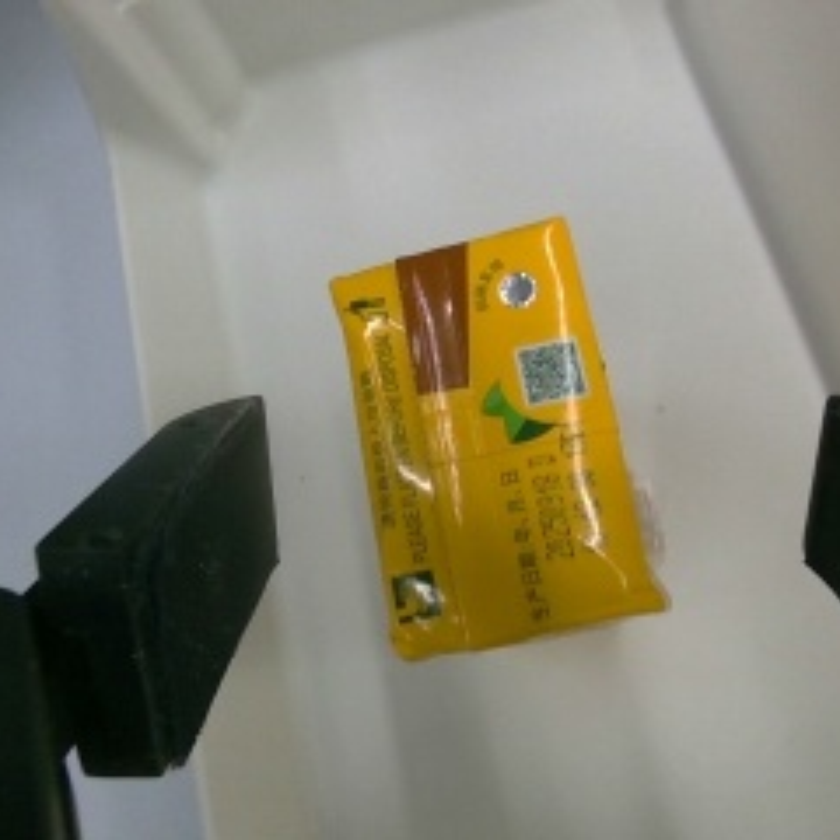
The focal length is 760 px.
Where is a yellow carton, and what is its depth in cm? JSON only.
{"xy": [498, 477], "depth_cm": 11.2}
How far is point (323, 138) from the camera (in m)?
0.254
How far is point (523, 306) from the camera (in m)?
0.118
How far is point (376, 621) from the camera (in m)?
0.213
